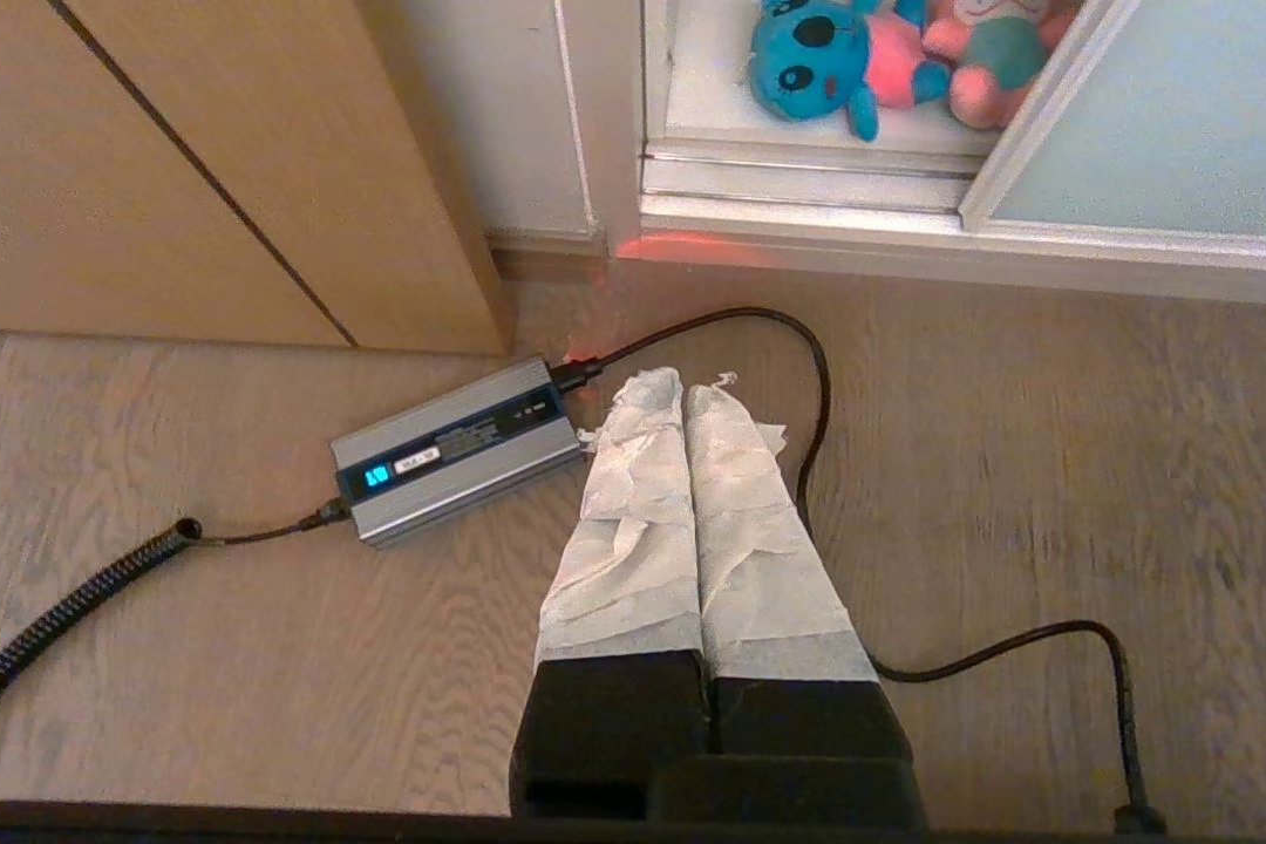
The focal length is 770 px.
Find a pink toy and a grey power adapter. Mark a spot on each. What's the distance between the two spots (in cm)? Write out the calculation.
Pink toy: at (995, 54), depth ≈ 70.9 cm
Grey power adapter: at (456, 450), depth ≈ 71.8 cm
Difference across the image ≈ 62.5 cm
Depth difference = 71.8 - 70.9 = 0.9 cm
Total distance = √(difference across the image² + depth difference²) = √(62.5² + 0.9²) = 62.5 cm
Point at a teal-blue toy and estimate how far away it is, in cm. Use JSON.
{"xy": [807, 54], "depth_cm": 71.2}
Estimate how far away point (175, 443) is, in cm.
79.4
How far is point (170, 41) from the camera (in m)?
0.42
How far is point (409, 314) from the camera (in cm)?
71.0
